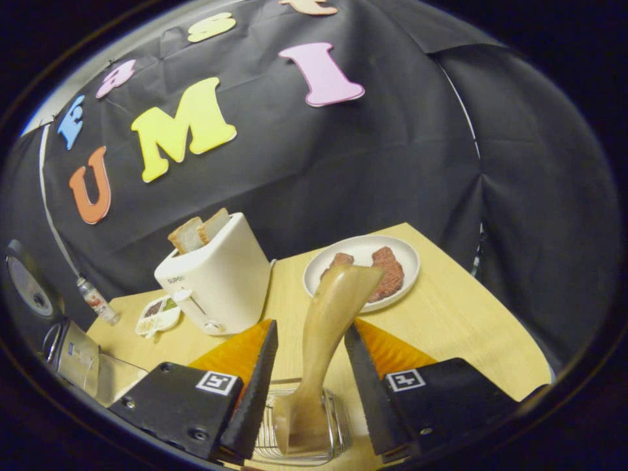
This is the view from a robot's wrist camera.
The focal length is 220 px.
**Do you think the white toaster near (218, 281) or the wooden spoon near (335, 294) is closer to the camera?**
The wooden spoon

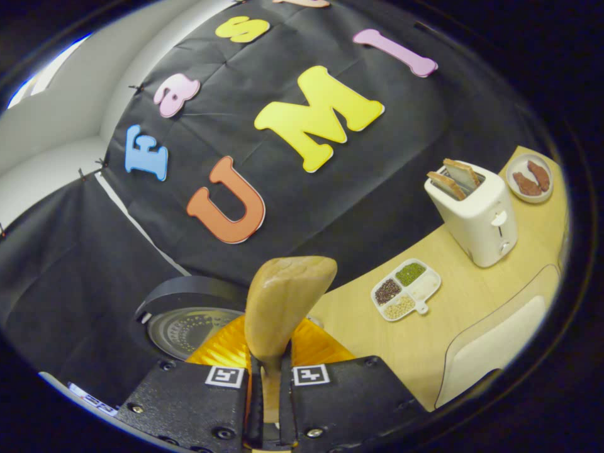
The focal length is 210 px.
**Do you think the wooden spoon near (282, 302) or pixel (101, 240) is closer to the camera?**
The wooden spoon near (282, 302)

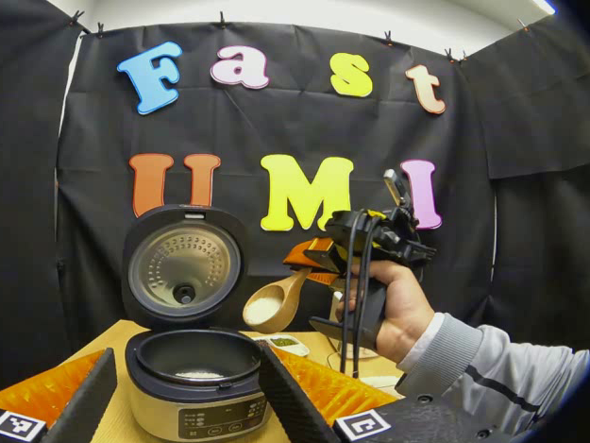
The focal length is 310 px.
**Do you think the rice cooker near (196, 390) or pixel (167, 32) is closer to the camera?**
The rice cooker near (196, 390)

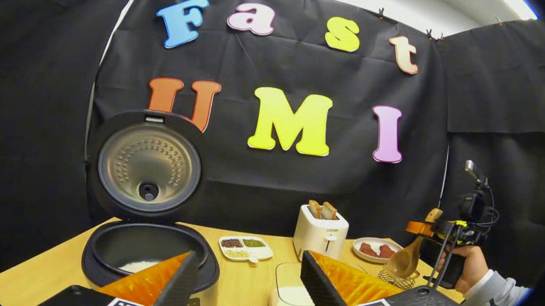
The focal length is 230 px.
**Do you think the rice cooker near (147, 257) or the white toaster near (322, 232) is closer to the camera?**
The rice cooker

